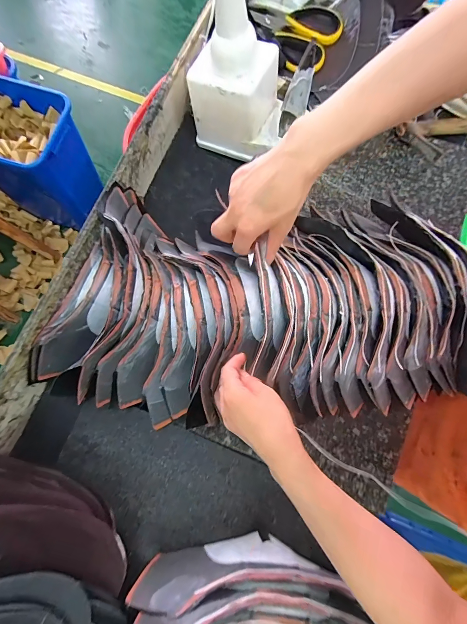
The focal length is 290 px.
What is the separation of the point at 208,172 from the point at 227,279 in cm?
27.9

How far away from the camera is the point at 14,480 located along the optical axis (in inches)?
13.77

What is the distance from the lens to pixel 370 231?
18.92 inches

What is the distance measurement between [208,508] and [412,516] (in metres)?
1.058

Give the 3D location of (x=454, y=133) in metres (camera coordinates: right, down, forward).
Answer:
(0.410, -0.327, 0.611)

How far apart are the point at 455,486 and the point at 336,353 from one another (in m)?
0.294

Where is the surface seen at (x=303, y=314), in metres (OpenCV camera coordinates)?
(0.092, 0.006, 0.403)

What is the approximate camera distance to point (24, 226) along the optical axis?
1.336 meters

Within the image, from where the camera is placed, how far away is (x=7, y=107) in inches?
41.77

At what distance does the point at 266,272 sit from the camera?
395 millimetres

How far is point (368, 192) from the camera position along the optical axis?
552 millimetres

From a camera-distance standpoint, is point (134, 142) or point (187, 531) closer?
point (187, 531)

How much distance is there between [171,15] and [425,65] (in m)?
2.136

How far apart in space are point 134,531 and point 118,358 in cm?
24.7

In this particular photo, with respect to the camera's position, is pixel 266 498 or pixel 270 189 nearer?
pixel 270 189

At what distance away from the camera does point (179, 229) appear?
0.538 metres

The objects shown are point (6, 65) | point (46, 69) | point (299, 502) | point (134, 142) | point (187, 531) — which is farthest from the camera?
point (46, 69)

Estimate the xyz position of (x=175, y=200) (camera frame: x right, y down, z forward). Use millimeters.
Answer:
(-110, -200, 552)

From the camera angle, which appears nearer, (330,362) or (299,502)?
(299,502)

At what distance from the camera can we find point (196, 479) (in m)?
0.405

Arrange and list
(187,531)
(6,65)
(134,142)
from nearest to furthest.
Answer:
(187,531) < (134,142) < (6,65)

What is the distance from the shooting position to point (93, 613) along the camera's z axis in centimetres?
29.6

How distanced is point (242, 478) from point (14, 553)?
0.986 ft
